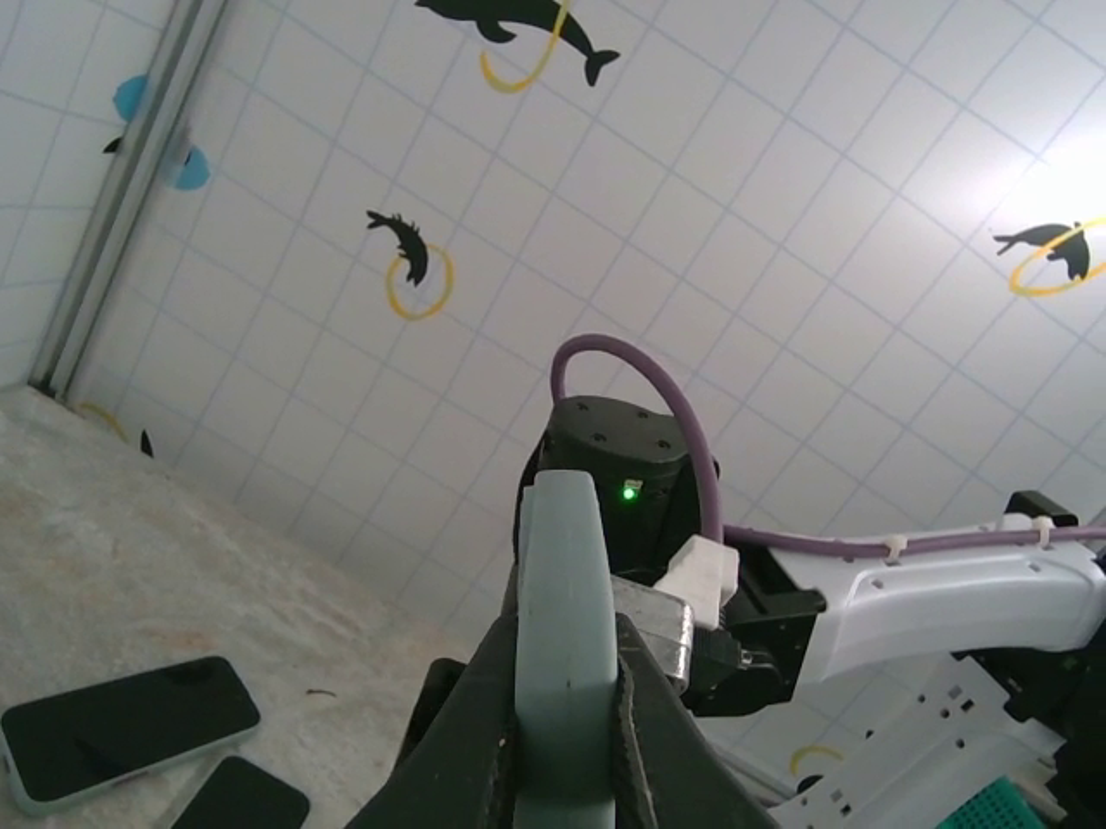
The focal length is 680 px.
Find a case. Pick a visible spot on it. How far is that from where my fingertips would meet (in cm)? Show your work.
Where the fingertips would meet: pixel (560, 651), depth ≈ 9.6 cm
Case: pixel (567, 570), depth ≈ 9.1 cm
Ahead = object depth - fingertip depth = 9.1 - 9.6 = -0.5 cm
Right of the fingertips ≈ 0.1 cm
Down from the fingertips ≈ -1.2 cm
Straight-line distance = √(ahead² + right² + down²) = √((-0.5)² + 0.1² + (-1.2)²) = 1.3 cm
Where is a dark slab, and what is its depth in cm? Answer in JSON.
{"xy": [242, 798], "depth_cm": 43.9}
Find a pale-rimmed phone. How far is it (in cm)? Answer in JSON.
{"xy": [130, 729], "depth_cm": 43.5}
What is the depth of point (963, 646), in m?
0.350
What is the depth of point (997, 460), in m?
0.711
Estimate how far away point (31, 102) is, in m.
0.531
